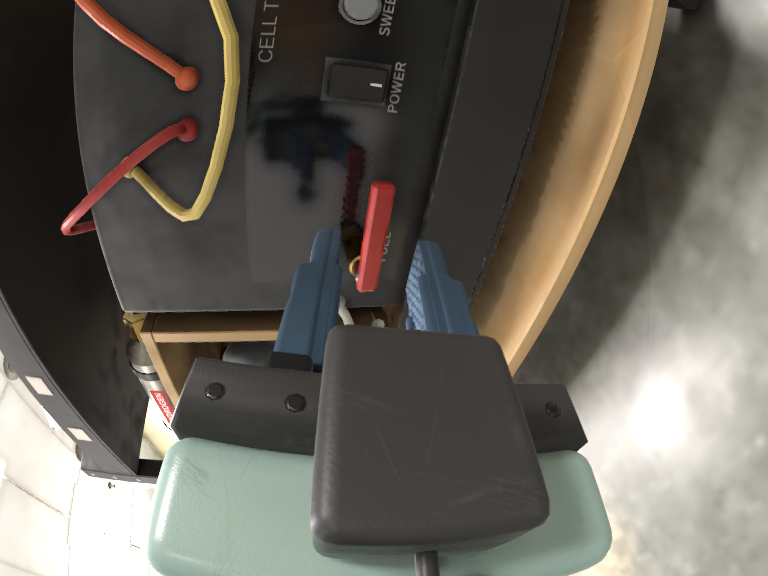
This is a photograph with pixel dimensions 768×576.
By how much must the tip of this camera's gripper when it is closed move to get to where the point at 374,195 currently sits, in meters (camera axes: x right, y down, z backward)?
(-0.001, -0.034, -0.012)

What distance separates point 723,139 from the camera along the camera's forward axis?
0.161 meters

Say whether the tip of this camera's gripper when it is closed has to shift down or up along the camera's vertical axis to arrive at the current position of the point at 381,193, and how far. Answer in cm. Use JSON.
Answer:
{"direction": "up", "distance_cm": 3.5}

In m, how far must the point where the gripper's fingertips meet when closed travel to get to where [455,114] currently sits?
0.100

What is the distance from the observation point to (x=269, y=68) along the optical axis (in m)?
0.148

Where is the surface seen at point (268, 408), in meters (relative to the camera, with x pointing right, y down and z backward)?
(-0.024, 0.025, -0.063)

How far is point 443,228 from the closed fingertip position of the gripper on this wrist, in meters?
0.085

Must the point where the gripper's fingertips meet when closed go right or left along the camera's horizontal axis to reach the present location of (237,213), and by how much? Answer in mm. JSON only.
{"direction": "left", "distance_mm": 88}

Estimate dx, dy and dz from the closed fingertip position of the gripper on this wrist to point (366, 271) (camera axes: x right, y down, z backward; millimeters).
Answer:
(-6, 3, -40)

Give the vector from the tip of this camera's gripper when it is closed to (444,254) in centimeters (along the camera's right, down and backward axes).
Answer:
(4.7, -1.1, -8.2)

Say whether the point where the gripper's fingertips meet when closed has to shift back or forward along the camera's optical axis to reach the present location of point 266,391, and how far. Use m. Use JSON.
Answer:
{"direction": "back", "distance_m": 0.091}

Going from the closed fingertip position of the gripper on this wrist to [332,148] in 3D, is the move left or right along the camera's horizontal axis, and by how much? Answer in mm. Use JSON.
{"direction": "left", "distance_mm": 26}

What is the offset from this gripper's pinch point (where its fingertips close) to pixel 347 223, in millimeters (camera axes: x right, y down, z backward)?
(-20, -30, -64)

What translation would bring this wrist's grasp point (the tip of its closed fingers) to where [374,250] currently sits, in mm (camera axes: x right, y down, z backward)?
(-1, -8, -32)

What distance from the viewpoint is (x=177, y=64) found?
12.7cm

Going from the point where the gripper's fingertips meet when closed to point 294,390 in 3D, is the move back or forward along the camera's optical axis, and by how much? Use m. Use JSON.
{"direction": "back", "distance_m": 0.089}

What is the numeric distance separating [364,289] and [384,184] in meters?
0.067

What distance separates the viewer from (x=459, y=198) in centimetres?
21.3

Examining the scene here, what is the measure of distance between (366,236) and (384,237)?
0.010 m
